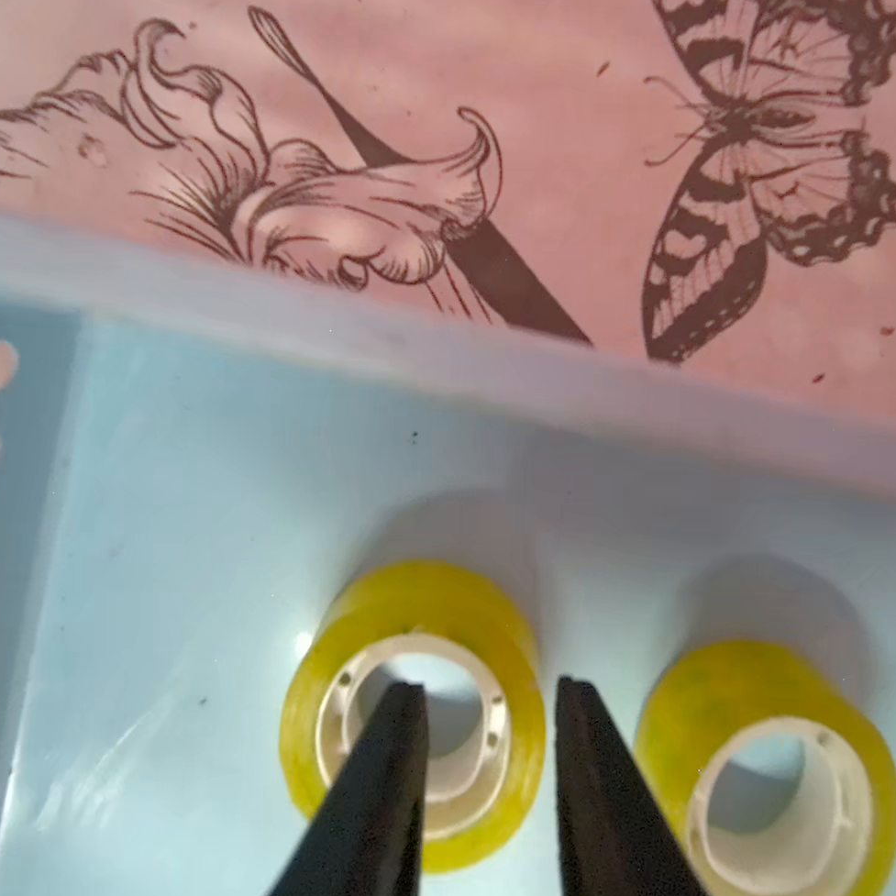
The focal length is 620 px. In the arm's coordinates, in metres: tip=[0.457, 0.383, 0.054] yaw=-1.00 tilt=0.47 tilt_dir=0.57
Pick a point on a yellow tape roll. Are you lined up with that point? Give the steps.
Yellow tape roll: at (795, 874)
Where the gripper would land: (495, 673)
Error right in the picture ~ 0.058 m
Error up in the picture ~ -0.039 m
Picture right, in the arm's axes = (cos(yaw), sin(yaw)) = (cos(-1.00), sin(-1.00)) = (0.540, -0.841)
Picture up, in the arm's axes = (-sin(yaw), cos(yaw)) = (0.841, 0.540)
Move = error right * picture right + error up * picture up = 0.058 * (0.540, -0.841) + (-0.039) * (0.841, 0.540) = (-0.001, -0.070) m
New position = tip + move = (0.457, 0.383) + (-0.001, -0.070) = (0.456, 0.313) m
Length of the move = sqrt((-0.001)**2 + (-0.070)**2) = 0.070 m
Lined up (within 0.02 m)? 0.070 >= 0.02, so no
